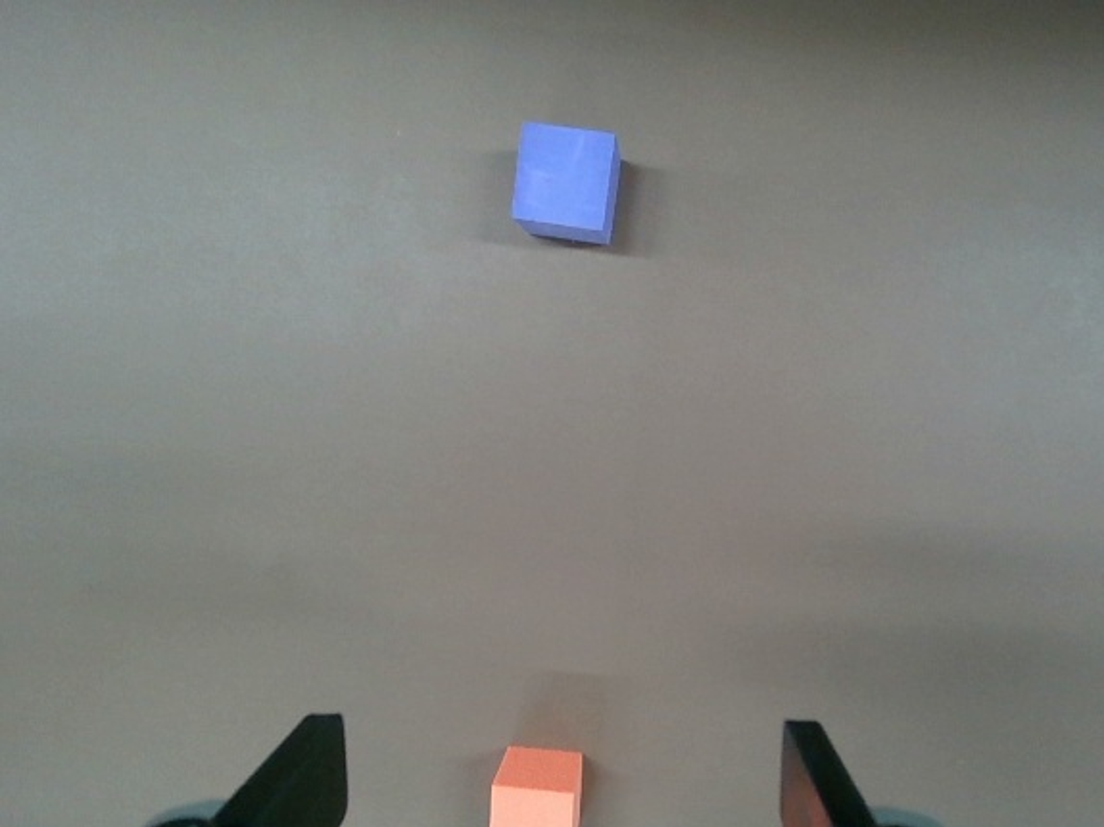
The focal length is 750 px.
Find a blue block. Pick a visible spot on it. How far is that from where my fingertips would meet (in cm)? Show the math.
Where the fingertips would meet: at (570, 733), depth: about 16.4 cm
Blue block: at (565, 192), depth: about 47.1 cm
Forward = object depth - fingertip depth = 47.1 - 16.4 = 30.7 cm
Right of the fingertips: about -2.3 cm
Down from the fingertips: about -23.2 cm
Distance = sqrt(forward^2 + right^2 + down^2) = sqrt(30.7^2 + (-2.3)^2 + (-23.2)^2) = 38.5 cm
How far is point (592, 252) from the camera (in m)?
0.533
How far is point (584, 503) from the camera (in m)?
0.558
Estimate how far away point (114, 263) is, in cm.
55.1
